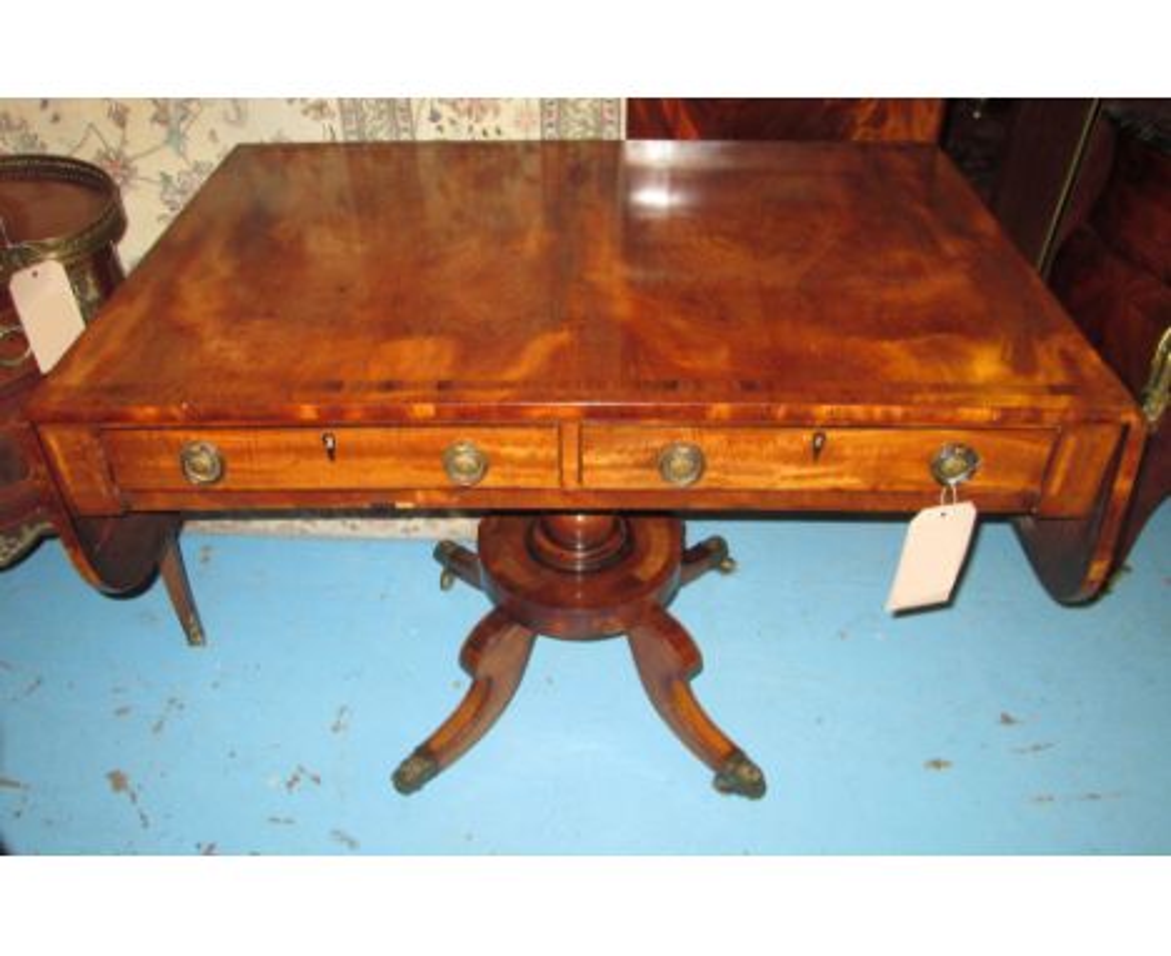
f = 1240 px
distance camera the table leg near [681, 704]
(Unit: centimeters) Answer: ~149.5 centimeters.
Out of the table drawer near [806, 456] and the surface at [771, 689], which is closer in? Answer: The table drawer near [806, 456].
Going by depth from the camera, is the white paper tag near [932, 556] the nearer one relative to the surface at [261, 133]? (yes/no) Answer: Yes.
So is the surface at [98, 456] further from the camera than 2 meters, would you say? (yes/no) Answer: No.
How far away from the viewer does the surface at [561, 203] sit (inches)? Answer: ~51.4 inches.
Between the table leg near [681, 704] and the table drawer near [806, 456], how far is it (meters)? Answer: ~0.509 meters.
